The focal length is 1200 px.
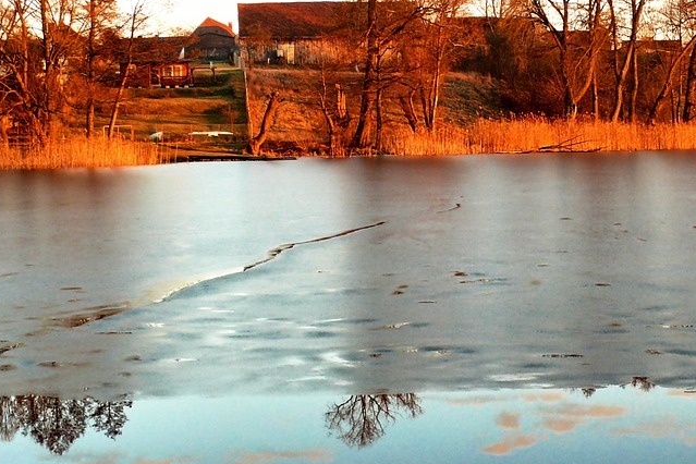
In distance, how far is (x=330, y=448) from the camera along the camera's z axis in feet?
13.5

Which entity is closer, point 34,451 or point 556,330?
point 34,451

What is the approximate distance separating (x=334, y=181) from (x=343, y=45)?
19858 millimetres

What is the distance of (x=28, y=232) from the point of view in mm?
13571

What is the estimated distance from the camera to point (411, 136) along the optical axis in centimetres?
4151

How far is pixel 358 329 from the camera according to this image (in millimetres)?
6663

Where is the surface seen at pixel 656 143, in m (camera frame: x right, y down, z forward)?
(11.28, -3.28, 43.18)

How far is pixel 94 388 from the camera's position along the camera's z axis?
5.26 meters

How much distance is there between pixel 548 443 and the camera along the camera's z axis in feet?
13.2

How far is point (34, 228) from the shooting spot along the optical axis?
46.4 feet

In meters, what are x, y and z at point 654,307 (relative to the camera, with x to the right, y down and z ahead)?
(1.88, 0.46, 7.20)

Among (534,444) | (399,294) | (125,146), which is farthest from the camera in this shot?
(125,146)

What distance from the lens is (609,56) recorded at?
5948 centimetres

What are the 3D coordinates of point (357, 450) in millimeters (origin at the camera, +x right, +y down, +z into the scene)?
(33, 742, 4059)

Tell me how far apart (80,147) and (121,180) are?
809 cm

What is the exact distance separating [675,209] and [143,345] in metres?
10.4

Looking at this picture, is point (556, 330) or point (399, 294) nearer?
point (556, 330)

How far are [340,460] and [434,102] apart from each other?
4638 centimetres

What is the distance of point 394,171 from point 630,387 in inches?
933

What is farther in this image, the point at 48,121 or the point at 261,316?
the point at 48,121

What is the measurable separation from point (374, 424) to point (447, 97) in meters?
60.0

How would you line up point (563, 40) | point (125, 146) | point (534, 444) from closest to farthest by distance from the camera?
point (534, 444) < point (125, 146) < point (563, 40)

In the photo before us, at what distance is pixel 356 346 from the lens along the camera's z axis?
6.12 metres
